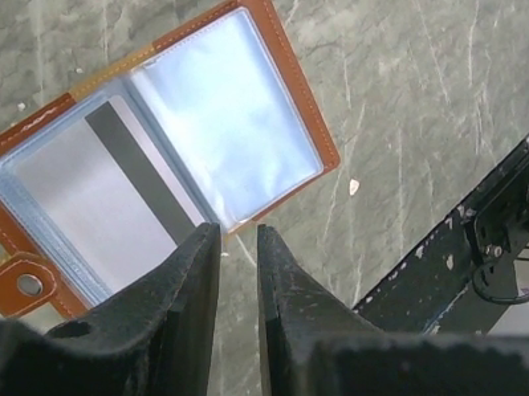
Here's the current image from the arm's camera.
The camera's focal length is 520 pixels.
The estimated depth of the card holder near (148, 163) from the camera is 232 mm.
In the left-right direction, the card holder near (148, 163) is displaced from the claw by 52 mm left.
